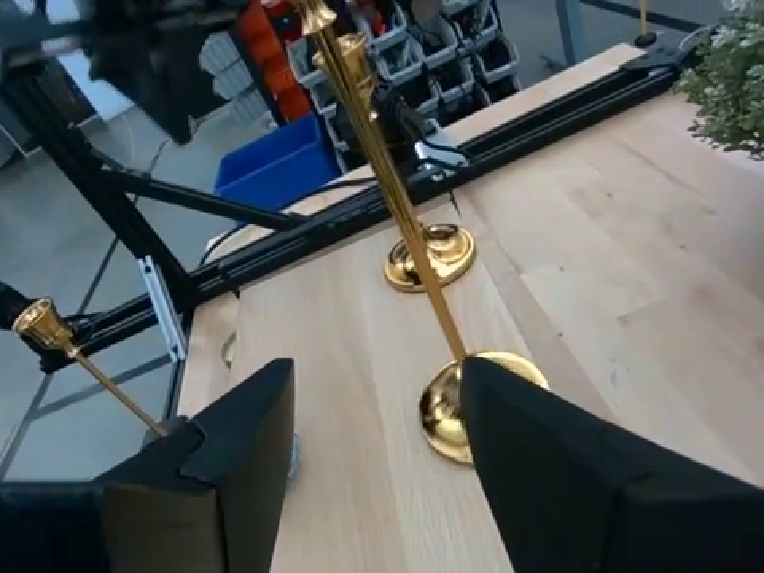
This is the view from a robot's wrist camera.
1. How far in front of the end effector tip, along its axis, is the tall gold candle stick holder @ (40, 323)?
24.9 centimeters
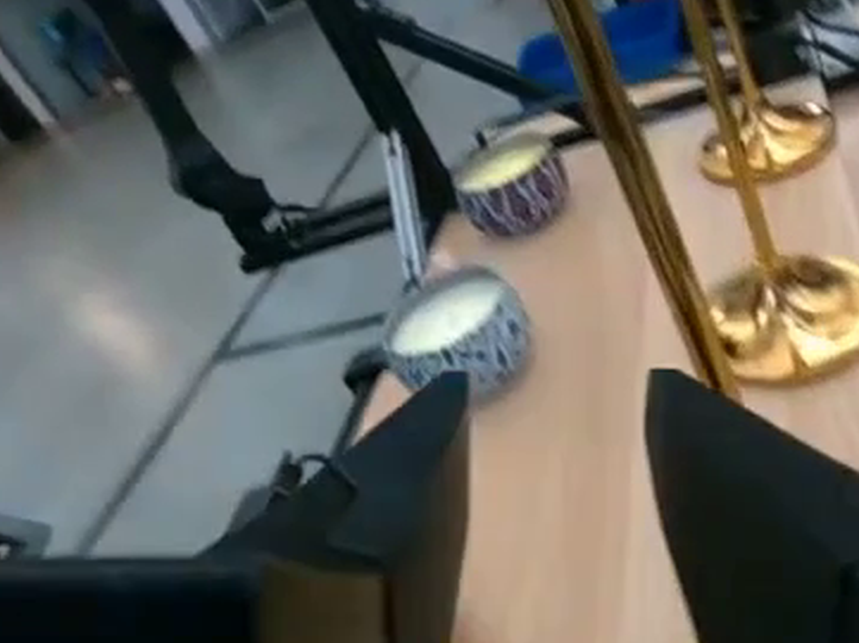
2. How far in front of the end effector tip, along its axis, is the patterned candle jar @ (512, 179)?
29.8 centimeters
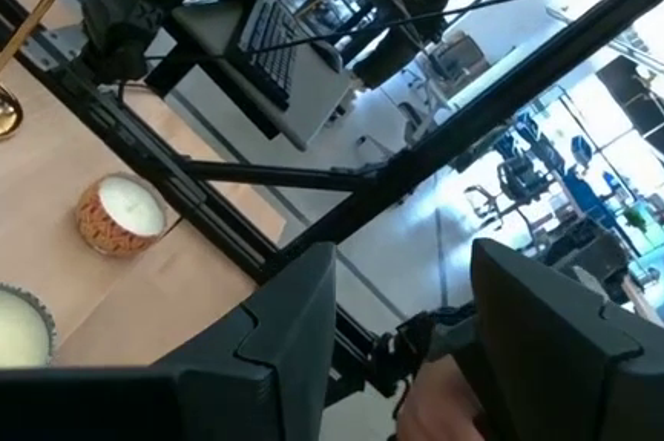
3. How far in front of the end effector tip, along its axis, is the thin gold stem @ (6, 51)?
25.6 centimeters
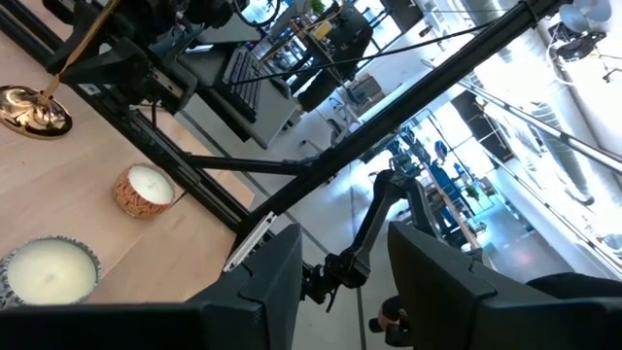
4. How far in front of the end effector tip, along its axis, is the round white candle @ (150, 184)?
23.8 centimeters
